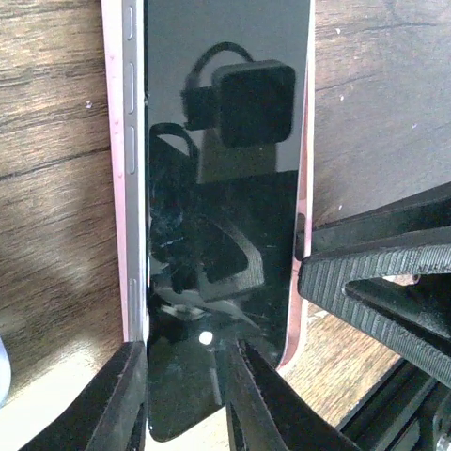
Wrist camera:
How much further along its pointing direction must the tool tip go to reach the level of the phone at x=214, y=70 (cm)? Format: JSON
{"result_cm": 4.2}
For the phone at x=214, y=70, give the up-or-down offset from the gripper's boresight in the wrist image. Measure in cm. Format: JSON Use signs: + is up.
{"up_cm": 6.8}
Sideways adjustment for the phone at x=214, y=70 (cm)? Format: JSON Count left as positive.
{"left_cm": -0.8}
